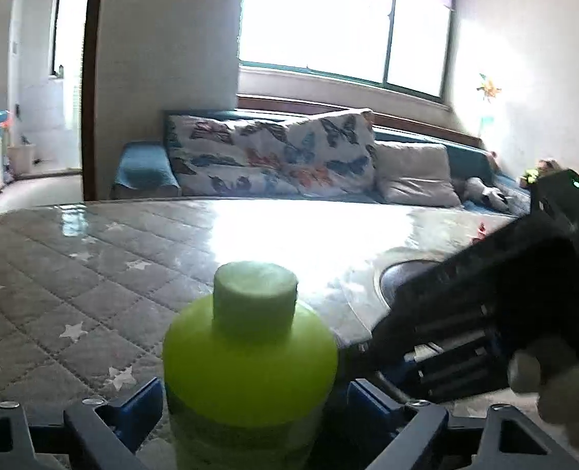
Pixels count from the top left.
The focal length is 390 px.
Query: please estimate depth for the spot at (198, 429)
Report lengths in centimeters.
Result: 10.4 cm
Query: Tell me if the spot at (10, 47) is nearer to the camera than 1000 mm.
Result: no
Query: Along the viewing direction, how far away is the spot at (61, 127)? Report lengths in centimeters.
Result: 333.8 cm
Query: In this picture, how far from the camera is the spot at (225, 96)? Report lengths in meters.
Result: 1.992 m
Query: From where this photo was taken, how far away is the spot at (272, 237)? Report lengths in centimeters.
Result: 48.1 cm
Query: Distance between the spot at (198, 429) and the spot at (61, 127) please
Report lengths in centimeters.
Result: 414.7 cm
